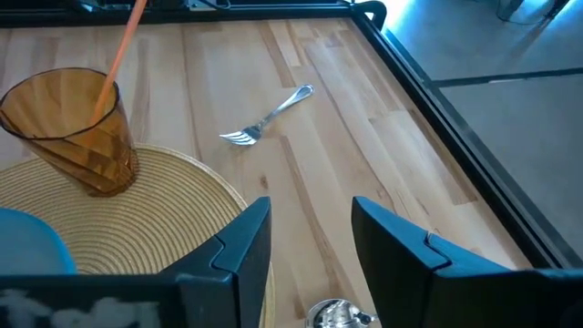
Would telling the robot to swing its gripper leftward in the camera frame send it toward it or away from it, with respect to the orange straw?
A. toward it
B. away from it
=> A.
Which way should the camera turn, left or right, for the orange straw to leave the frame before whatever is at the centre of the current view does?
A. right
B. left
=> A.
